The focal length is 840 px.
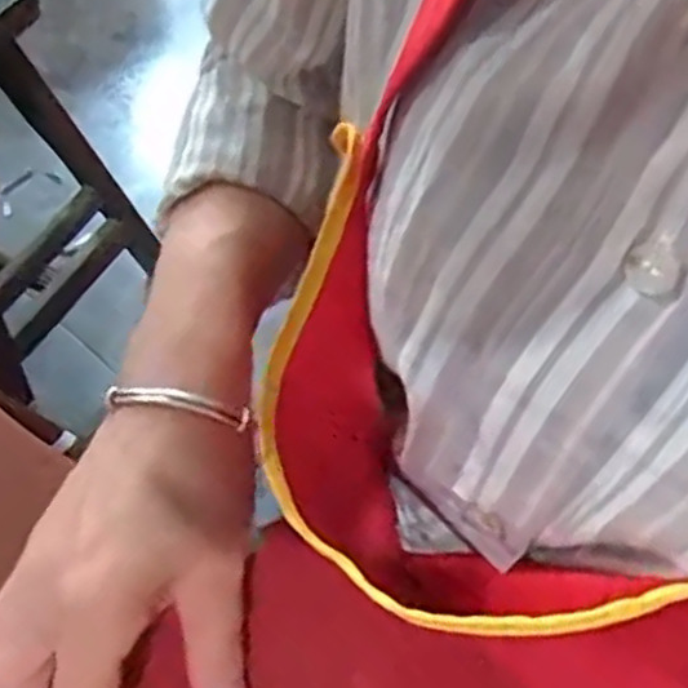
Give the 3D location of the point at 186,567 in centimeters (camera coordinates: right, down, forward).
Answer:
(-4.7, 6.6, 25.4)

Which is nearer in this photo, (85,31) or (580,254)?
(580,254)

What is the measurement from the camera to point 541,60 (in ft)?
0.57

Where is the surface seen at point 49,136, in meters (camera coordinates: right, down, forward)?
(-0.309, -0.218, 0.840)

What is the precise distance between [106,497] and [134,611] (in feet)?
0.11

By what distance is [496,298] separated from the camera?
0.19 m

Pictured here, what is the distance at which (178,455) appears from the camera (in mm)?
256

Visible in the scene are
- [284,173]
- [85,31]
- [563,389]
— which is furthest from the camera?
[85,31]

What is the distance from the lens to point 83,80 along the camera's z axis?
4.856 ft

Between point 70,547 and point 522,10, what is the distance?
19.1cm

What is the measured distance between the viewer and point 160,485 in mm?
252

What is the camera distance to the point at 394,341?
8.15 inches

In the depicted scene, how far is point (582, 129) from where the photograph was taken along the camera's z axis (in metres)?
0.17

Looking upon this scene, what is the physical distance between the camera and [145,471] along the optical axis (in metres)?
0.25

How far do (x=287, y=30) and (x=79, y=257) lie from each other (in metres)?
0.70

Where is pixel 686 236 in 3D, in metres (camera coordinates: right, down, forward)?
(0.065, -0.021, 0.164)

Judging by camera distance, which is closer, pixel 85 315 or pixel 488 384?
pixel 488 384

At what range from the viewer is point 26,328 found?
2.946ft

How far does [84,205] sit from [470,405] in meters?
0.82

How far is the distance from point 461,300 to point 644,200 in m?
0.04

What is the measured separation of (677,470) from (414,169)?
0.09 m

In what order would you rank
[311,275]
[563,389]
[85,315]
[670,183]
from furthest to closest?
[85,315], [311,275], [563,389], [670,183]
